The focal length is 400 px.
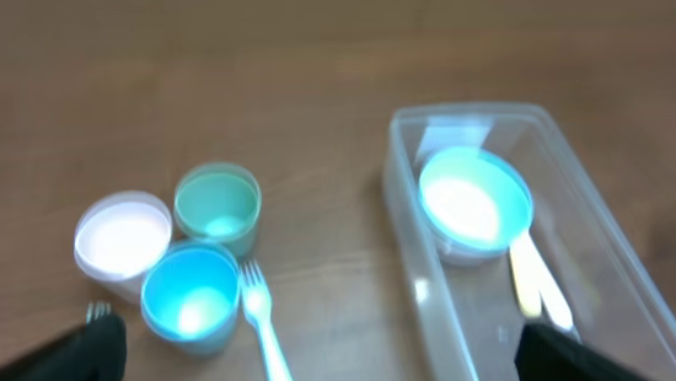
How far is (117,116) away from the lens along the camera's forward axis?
1.725 ft

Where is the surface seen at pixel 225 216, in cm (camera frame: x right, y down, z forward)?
(-12.5, 2.9, 43.8)

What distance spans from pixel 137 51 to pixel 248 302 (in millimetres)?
395

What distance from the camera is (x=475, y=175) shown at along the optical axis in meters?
0.47

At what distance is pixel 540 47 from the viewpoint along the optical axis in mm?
760

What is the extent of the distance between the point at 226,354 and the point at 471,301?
25.5 cm

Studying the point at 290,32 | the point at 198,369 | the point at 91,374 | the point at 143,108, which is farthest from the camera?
the point at 290,32

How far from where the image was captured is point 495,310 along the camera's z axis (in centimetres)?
42.6

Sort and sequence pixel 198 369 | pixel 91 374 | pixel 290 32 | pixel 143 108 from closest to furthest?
1. pixel 91 374
2. pixel 198 369
3. pixel 143 108
4. pixel 290 32

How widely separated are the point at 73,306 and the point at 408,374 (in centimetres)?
32.6

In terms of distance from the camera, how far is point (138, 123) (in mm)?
523

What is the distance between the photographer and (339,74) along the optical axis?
637mm

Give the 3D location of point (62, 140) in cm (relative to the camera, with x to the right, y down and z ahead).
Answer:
(-35.0, -6.3, 49.0)

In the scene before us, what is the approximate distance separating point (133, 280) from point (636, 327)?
1.666 ft

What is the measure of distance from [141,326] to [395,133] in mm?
312

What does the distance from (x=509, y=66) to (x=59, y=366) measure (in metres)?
0.77

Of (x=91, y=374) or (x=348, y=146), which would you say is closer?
(x=91, y=374)

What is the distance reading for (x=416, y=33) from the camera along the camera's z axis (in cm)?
66.4

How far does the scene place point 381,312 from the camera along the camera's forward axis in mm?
409

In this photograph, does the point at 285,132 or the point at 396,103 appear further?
the point at 396,103

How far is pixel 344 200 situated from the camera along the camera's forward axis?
1.599 ft

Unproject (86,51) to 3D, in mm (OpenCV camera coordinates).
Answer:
(-342, -190, 526)

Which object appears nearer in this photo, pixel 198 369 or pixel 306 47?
pixel 198 369
